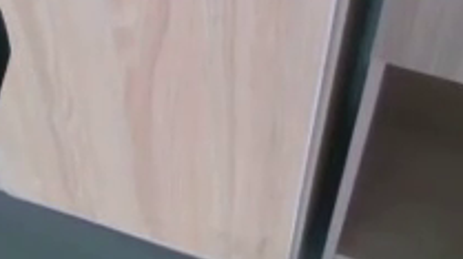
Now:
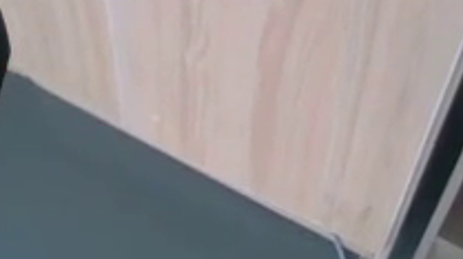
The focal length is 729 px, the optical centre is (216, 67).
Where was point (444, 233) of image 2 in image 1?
[341, 250]
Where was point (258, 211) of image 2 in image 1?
[159, 254]
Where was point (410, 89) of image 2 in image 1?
[280, 128]
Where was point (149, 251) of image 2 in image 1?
out of view
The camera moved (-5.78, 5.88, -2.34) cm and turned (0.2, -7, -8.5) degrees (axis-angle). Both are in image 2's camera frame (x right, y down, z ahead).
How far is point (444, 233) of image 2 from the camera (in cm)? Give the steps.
In image 1: (341, 250)
Lens distortion: small
Corrected for the turn = (341, 250) rotated by (-0.2, 7, 8.5) degrees = (405, 281)
Disparity in y = 281 - 233 = 48 px
Pixels from centre = 281 - 67 = 214 px
Depth = (focal length * move down - pixels from centre * move ahead) / disparity = (729 * 5.88 - 214 * (-2.34)) / 48 = (4286.52 - (-500.76)) / 48 = 4787.28 / 48 = 99.7 cm
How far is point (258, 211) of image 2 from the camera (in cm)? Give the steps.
In image 1: (159, 254)
Lens distortion: small
Corrected for the turn = (159, 254) rotated by (-0.2, 7, 8.5) degrees = (221, 252)
Disparity in y = 252 - 211 = 41 px
Pixels from centre = 252 - 67 = 185 px
Depth = (focal length * move down - pixels from centre * move ahead) / disparity = (729 * 5.88 - 185 * (-2.34)) / 41 = (4286.52 - (-432.9)) / 41 = 4719.42 / 41 = 115.1 cm
